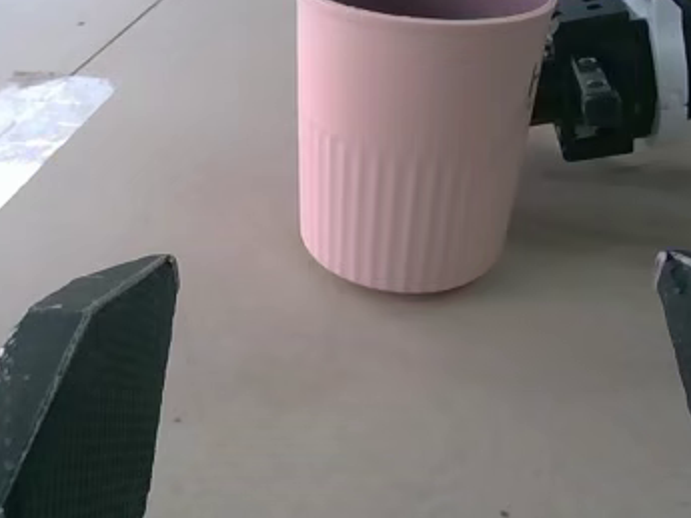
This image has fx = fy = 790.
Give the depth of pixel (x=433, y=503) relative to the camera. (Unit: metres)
0.210 metres
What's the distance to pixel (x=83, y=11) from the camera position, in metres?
0.502 metres
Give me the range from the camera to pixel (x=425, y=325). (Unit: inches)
10.3 inches
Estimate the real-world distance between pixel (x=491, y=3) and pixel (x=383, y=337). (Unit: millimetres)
118 millimetres
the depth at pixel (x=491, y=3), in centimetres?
26.6 centimetres
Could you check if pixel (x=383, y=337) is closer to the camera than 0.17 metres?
No
